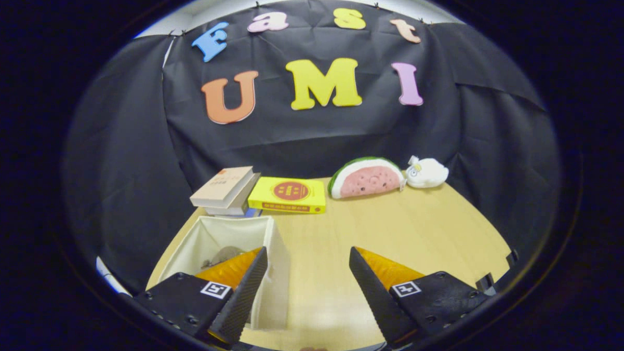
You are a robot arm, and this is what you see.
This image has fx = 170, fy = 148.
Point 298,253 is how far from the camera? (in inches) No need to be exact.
approx. 15 in
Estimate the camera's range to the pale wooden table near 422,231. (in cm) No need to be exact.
approx. 40 cm
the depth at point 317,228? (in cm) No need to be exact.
approx. 49 cm
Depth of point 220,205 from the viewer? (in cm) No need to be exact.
approx. 48 cm
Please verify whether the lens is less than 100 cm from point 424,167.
yes
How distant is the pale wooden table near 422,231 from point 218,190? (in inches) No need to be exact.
approx. 27 in
